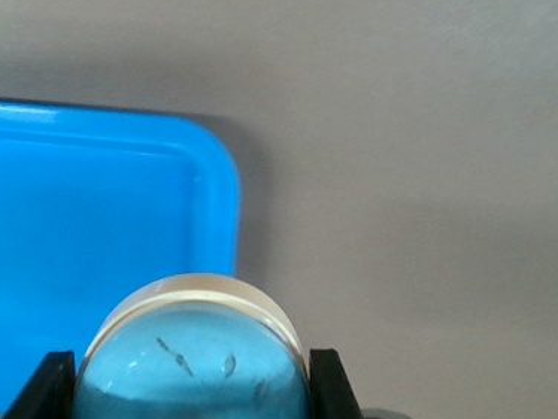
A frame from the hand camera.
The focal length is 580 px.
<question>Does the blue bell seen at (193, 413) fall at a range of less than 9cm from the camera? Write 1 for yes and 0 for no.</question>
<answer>0</answer>
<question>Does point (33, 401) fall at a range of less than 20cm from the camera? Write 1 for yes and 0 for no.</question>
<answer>1</answer>
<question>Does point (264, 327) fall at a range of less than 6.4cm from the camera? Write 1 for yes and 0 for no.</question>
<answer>0</answer>
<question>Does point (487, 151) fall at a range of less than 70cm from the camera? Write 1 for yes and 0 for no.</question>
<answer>1</answer>
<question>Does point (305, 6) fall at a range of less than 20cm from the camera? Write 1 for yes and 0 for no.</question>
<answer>0</answer>
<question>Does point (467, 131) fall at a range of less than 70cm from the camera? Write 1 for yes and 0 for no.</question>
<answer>1</answer>
